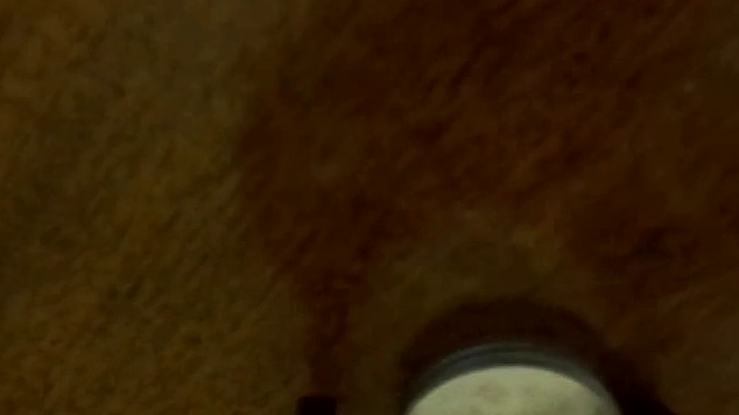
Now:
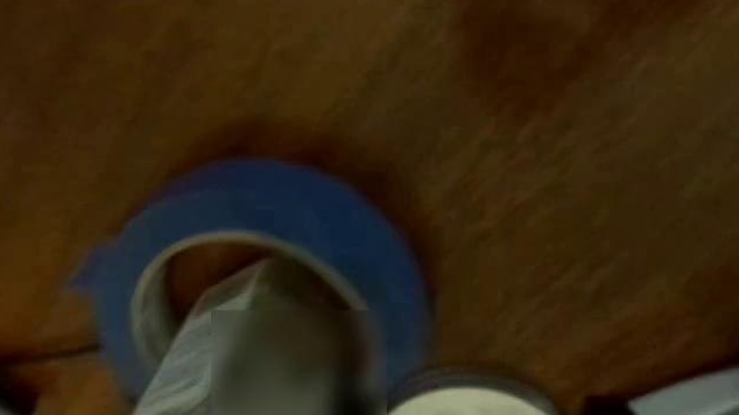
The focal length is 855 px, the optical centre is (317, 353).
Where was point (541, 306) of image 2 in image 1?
out of view
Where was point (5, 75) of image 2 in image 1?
out of view
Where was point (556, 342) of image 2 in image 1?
out of view
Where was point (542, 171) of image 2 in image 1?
out of view
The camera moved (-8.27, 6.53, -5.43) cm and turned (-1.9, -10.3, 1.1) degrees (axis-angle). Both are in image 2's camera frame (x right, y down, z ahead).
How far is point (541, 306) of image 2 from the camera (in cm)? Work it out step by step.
Same point in image 1: out of view, so can't triangulate
Depth ≈ 27.9 cm
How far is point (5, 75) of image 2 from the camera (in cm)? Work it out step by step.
Same point in image 1: out of view, so can't triangulate
Depth ≈ 27.0 cm
